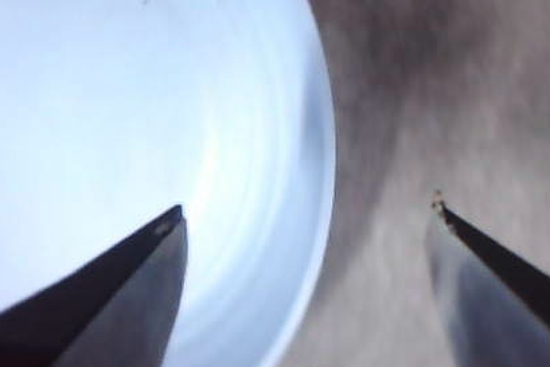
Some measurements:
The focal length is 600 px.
<question>The plate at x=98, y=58 sideways from the fingers: how far? Roughly is fine.</question>
<answer>left: 7cm</answer>
<question>How far does the arm still need to advance before the fingertips are even with the plate? Roughly is fine.</question>
<answer>8cm</answer>
